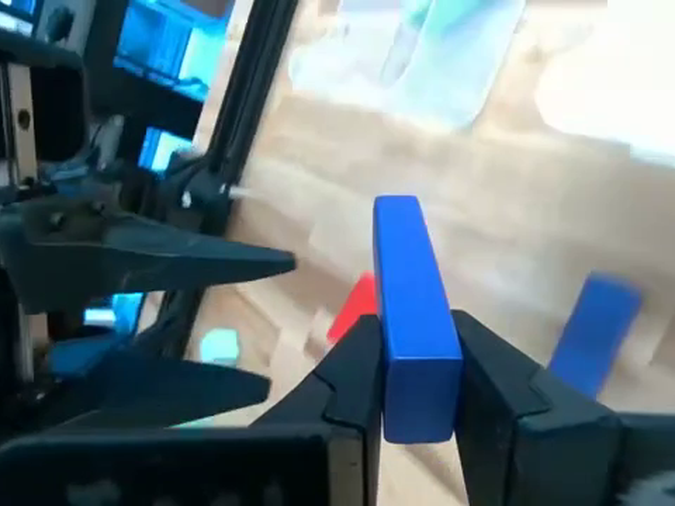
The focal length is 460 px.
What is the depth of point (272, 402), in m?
0.43
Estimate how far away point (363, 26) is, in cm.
42.4
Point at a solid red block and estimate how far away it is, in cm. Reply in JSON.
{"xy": [364, 294], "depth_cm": 32.8}
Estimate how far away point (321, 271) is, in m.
0.41
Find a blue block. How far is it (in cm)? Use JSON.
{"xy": [423, 356], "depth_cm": 8.2}
